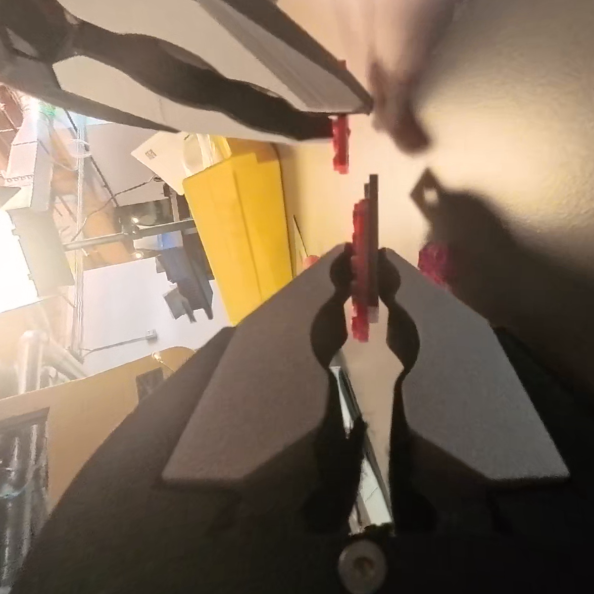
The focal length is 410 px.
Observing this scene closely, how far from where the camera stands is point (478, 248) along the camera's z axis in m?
0.10

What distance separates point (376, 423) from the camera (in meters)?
0.28

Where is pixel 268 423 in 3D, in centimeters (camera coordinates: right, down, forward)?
(-0.4, 2.2, 7.5)

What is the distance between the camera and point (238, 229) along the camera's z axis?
49.5 cm

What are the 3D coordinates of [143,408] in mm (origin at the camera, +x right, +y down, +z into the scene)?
(-27, 21, 82)

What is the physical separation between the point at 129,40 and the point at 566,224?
0.14 meters

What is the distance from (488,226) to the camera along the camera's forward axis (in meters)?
0.10

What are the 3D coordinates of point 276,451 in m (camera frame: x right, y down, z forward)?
(-0.003, 0.026, 0.070)

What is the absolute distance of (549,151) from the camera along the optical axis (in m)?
0.07

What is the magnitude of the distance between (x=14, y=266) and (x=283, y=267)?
2.381 ft

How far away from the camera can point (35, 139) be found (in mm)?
5274

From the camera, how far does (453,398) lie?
0.242 feet

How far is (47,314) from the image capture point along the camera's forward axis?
4777 millimetres

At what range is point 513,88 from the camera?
0.248ft
